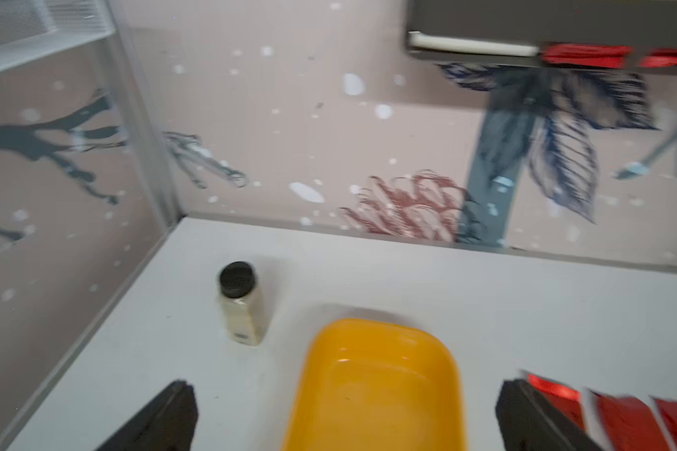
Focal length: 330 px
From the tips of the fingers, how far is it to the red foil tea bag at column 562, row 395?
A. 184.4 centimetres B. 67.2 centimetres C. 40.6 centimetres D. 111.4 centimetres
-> C
